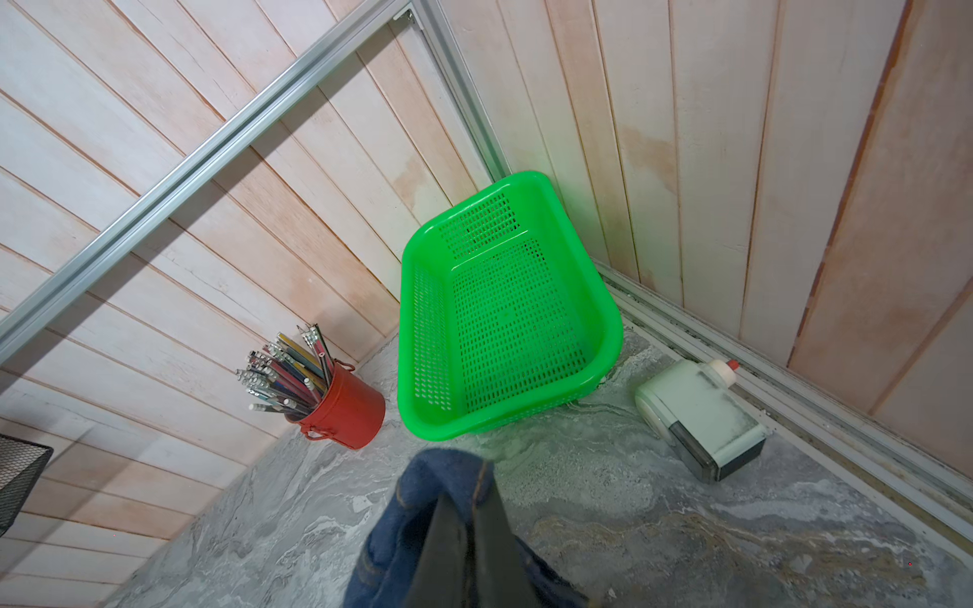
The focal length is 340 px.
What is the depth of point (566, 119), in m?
0.400
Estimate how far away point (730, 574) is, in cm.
27.2
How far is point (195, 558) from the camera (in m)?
0.586
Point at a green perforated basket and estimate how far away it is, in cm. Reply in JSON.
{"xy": [511, 321], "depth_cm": 51.9}
